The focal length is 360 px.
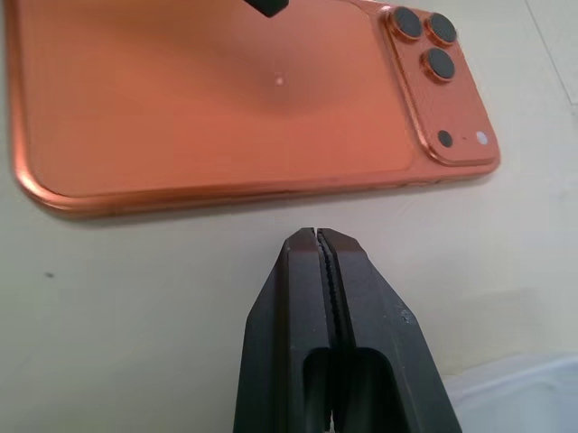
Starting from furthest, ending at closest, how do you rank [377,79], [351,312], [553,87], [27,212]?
[553,87] → [377,79] → [27,212] → [351,312]

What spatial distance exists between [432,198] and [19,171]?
133mm

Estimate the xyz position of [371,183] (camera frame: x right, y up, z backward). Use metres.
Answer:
(0.031, 0.012, -0.126)

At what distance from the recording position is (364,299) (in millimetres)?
65

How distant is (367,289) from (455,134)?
111 mm

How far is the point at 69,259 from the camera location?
3.44 inches

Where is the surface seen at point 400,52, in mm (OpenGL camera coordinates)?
(50, 70, -151)

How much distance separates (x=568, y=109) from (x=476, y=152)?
110mm

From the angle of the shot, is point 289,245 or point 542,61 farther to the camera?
point 542,61

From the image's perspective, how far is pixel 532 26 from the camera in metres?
0.23

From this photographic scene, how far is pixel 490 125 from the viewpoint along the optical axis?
0.531ft

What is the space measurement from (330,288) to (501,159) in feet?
0.45

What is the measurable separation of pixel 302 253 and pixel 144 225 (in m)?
0.05

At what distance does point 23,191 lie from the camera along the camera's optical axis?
8.6 centimetres

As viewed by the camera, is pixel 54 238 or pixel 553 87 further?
pixel 553 87

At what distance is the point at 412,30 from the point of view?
0.15 m

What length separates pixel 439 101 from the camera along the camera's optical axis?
152mm

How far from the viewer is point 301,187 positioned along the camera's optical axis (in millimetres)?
112

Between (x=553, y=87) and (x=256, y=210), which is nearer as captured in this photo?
(x=256, y=210)

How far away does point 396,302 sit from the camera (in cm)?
6.7

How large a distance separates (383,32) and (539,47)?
0.449ft

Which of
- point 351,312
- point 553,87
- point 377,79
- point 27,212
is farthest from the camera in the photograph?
point 553,87

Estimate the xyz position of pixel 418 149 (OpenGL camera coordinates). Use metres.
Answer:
(0.053, 0.027, -0.141)
